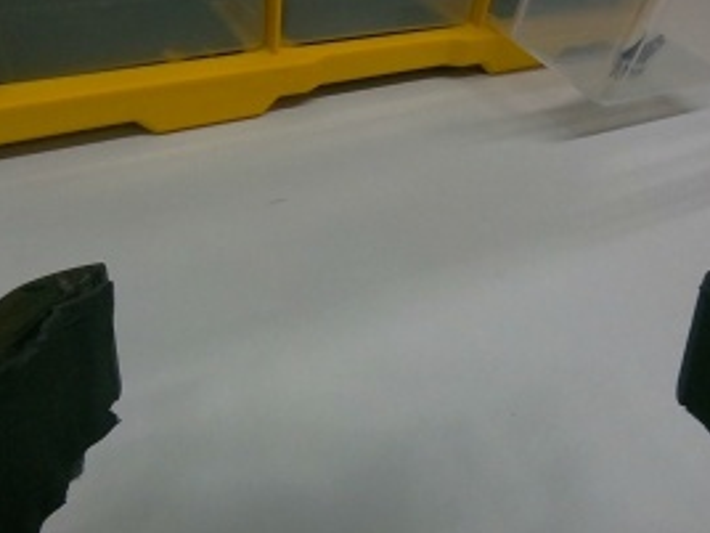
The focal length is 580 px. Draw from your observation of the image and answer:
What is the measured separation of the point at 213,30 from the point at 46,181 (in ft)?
0.30

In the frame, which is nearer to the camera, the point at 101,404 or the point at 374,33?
the point at 101,404

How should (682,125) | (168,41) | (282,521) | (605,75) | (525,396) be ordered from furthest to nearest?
(682,125)
(605,75)
(168,41)
(525,396)
(282,521)

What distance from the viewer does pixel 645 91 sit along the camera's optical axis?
0.28 m

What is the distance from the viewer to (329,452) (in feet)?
0.50

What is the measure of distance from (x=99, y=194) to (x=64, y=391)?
159 millimetres

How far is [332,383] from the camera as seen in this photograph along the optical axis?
169 mm

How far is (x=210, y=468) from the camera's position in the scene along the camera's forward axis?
0.15 meters

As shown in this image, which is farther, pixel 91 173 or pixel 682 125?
pixel 682 125

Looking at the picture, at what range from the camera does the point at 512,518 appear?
0.483 ft

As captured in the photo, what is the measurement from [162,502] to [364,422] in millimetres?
56

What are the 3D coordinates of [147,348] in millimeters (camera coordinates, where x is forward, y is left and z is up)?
(169, 62, -24)

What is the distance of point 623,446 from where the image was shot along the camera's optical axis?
0.548 feet

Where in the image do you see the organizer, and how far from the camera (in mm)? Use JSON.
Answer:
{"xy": [181, 91], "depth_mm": 239}

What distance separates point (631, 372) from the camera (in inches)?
7.37

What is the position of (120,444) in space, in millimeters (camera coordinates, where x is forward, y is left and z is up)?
(147, 61, -46)

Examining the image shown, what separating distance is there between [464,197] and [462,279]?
1.97 inches

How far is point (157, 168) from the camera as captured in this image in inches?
9.07
